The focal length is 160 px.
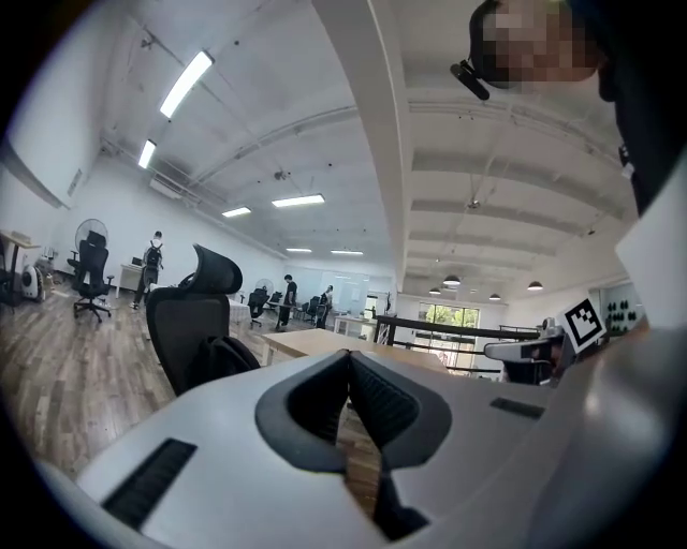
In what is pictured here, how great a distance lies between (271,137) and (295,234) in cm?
469.5

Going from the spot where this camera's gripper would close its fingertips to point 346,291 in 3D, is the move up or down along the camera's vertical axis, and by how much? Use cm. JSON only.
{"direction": "down", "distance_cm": 62.6}

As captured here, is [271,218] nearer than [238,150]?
No

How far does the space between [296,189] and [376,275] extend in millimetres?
4079

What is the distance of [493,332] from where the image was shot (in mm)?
1182

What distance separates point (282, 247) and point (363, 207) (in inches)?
161.52

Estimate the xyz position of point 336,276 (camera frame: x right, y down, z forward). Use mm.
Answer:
(-436, 93, 6464)

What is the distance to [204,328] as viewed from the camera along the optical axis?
0.531 meters

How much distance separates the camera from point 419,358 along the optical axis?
3.749 ft

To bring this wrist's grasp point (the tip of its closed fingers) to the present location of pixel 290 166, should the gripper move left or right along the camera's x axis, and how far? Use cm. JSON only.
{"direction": "left", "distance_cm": 124.6}

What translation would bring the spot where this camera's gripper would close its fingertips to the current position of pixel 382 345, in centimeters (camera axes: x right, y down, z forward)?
(32.4, 62.8, 132.5)

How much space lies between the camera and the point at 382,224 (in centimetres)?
499.2

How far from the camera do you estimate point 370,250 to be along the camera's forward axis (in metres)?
6.434

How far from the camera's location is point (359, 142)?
2.294 metres

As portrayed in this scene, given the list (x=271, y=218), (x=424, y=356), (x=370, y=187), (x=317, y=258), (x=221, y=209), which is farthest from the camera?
(x=317, y=258)

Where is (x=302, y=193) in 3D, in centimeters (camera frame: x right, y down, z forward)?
(-118.4, -211.0, 390.7)

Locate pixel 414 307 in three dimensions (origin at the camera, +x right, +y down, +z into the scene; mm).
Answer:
(2722, 1353, 6192)

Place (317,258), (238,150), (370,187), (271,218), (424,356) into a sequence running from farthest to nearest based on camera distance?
(317,258) > (271,218) > (370,187) > (238,150) > (424,356)

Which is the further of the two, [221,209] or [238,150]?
[221,209]

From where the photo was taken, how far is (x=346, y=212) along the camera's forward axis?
4671mm

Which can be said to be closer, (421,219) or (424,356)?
(424,356)

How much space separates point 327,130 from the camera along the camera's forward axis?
211.7 cm

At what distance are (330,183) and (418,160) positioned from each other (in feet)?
6.568

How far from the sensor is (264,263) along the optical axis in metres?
6.150

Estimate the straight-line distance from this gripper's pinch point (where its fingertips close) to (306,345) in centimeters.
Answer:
104.2

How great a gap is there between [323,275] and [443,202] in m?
4.918

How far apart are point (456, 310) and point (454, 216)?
397.0 centimetres
